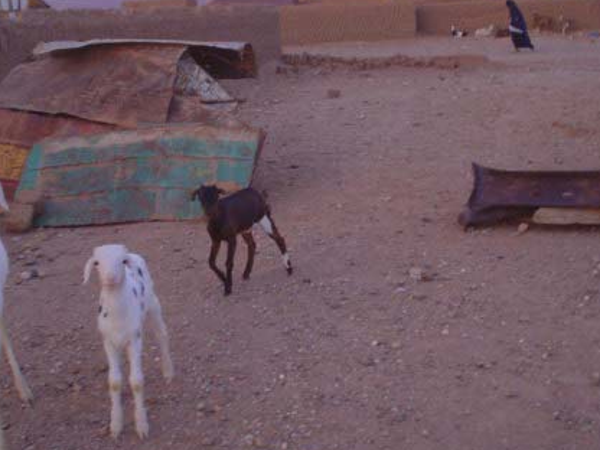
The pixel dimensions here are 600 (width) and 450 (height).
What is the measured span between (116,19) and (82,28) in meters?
1.10

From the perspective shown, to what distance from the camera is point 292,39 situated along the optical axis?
2954cm

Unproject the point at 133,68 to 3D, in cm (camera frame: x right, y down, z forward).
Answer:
(-196, -184, 958)

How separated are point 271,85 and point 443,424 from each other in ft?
40.7

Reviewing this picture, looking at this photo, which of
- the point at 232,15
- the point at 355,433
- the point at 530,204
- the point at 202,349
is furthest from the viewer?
the point at 232,15

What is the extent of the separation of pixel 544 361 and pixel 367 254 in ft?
7.47

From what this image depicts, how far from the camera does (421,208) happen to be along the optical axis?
797 cm

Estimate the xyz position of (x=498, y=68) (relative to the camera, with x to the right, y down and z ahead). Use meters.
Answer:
(4.23, -3.34, 17.35)

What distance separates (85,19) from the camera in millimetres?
14298

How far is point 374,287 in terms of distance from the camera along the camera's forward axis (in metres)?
6.18

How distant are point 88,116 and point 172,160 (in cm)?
144

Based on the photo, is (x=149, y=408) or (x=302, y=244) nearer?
(x=149, y=408)

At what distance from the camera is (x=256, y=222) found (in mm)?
6485

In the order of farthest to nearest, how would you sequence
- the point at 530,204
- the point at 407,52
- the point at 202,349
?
1. the point at 407,52
2. the point at 530,204
3. the point at 202,349

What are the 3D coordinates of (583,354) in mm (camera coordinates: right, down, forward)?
(1682, 764, 4903)

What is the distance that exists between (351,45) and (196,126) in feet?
65.3

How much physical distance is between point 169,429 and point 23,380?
1.03m

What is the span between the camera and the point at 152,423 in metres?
4.51

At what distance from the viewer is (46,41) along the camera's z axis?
1304cm

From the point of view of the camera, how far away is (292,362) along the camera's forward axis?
5.10 meters

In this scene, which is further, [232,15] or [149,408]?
[232,15]

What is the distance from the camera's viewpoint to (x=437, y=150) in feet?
33.1

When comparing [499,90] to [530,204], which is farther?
[499,90]
